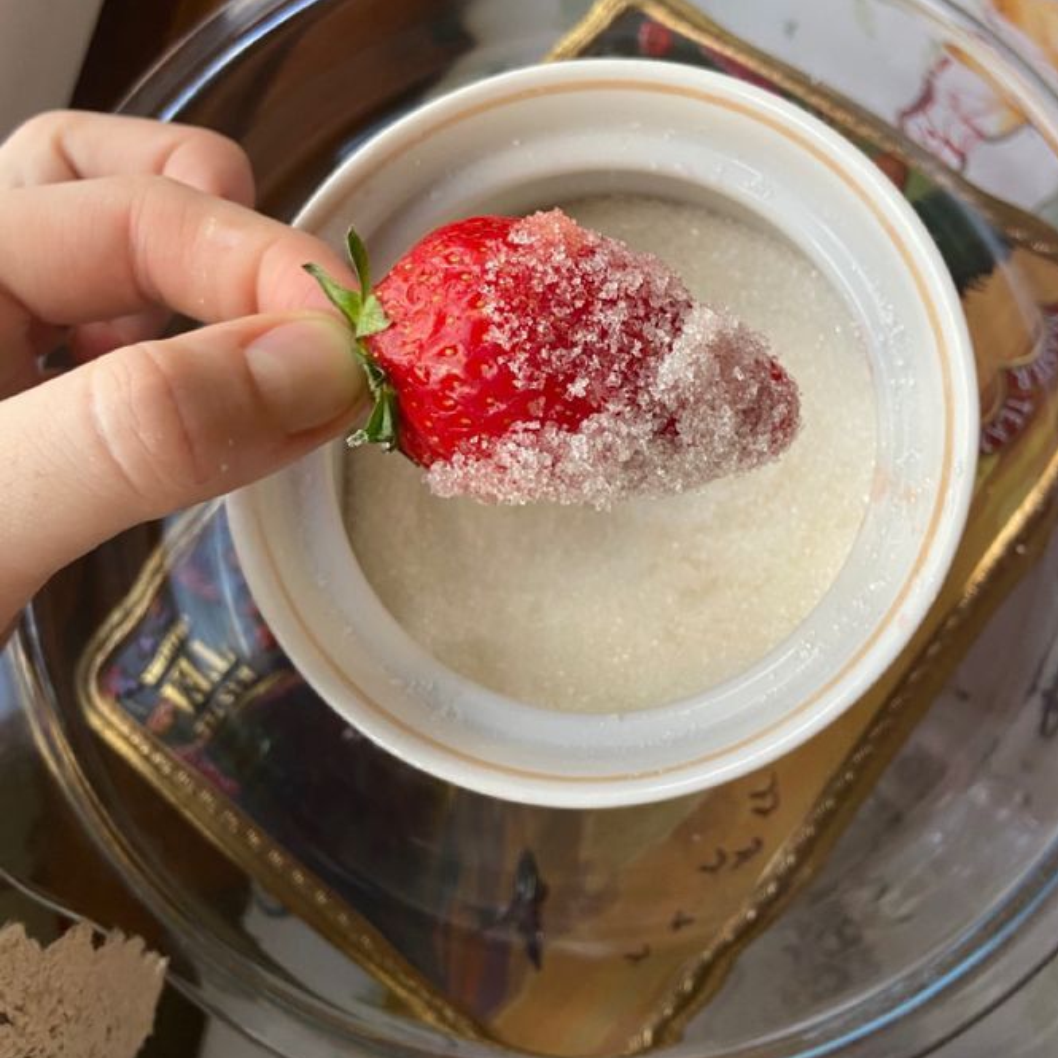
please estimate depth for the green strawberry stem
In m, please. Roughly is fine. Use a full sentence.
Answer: The green strawberry stem sits 0.22 m from the camera.
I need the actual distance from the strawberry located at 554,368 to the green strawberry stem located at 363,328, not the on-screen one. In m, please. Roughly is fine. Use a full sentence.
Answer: In the real scene, the strawberry located at 554,368 and the green strawberry stem located at 363,328 are separated by 0.02 m, point to point.
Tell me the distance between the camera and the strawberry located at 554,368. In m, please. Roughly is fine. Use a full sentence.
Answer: The distance from the camera to the strawberry located at 554,368 is 0.22 m.
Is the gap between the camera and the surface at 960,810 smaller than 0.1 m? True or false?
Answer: False
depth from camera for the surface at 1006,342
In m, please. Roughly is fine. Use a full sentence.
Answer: The distance from the camera to the surface at 1006,342 is 0.28 m.
